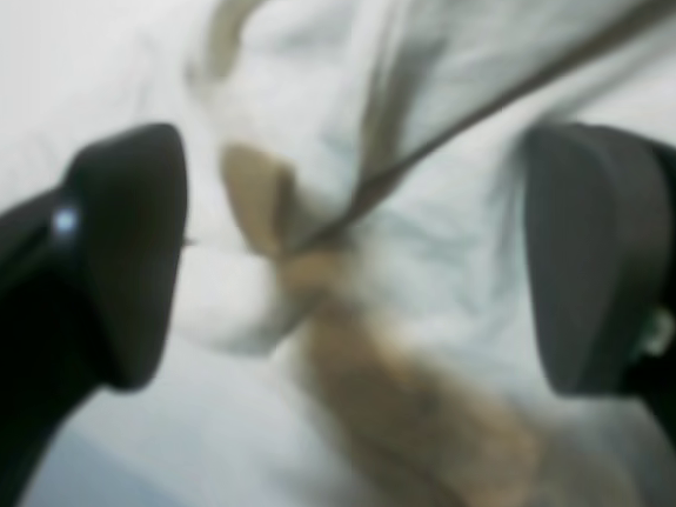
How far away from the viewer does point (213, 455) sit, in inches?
7.3 inches
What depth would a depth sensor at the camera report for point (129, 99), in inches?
5.2 inches
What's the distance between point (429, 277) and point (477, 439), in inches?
1.8 inches
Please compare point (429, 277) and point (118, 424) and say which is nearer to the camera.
Point (429, 277)
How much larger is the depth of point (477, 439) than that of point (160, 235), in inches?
1.6 inches
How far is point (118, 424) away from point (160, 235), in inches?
4.5 inches
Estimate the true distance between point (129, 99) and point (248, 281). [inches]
1.8 inches
